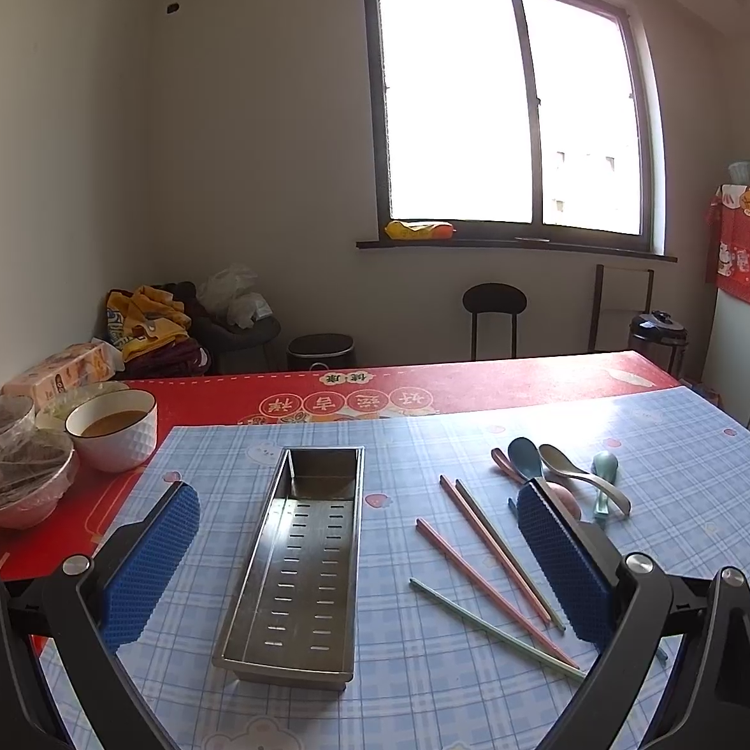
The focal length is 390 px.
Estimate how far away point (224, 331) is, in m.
1.132
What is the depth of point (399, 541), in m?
0.359
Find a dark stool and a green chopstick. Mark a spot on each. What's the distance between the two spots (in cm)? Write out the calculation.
Dark stool: pixel (310, 352), depth ≈ 130.3 cm
Green chopstick: pixel (465, 614), depth ≈ 26.8 cm
Difference in the image plane ≈ 35.1 cm
Depth difference = 130.3 - 26.8 = 103.5 cm
Total distance = sqrt(difference in the image plane^2 + depth difference^2) = sqrt(35.1^2 + 103.5^2) = 109.3 cm
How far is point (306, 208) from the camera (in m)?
1.320
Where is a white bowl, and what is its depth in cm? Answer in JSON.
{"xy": [118, 450], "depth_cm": 44.1}
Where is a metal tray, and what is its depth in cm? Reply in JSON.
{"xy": [288, 626], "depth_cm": 26.9}
